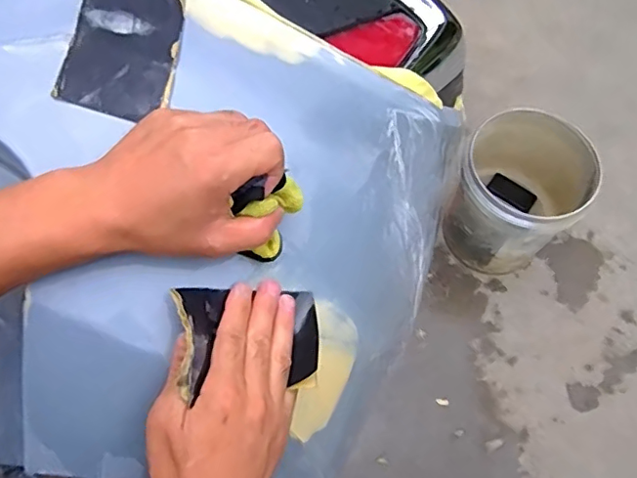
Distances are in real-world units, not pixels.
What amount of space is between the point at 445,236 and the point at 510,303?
24.2 centimetres

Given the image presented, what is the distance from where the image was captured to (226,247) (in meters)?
0.350

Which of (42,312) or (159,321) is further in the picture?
(159,321)

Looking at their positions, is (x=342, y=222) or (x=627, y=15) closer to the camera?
(x=342, y=222)

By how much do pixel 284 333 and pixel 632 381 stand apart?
1.280m

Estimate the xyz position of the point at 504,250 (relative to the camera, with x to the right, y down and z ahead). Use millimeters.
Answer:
(453, 28, 1317)

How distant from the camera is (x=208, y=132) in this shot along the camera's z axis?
1.069 ft

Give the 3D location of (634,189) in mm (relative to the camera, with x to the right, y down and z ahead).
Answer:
(891, -140, 1511)

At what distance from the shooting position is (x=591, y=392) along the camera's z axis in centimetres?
132.4

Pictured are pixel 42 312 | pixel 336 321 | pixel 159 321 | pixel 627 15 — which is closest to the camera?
pixel 42 312

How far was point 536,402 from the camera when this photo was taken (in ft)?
4.220

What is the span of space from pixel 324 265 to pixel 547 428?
108.5 cm

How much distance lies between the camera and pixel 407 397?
50.81 inches

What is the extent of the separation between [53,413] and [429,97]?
39.3 cm

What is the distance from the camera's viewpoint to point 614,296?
1429 millimetres

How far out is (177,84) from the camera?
0.401m

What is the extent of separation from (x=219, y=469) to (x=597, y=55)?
6.016 feet

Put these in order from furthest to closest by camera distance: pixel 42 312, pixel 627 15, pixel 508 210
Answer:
pixel 627 15, pixel 508 210, pixel 42 312

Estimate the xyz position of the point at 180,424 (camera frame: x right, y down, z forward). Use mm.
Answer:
(-82, 110, 331)

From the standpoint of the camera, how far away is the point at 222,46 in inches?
15.95

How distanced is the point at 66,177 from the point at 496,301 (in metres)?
1.268

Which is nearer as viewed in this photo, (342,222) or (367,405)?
(342,222)

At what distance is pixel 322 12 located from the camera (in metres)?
0.452
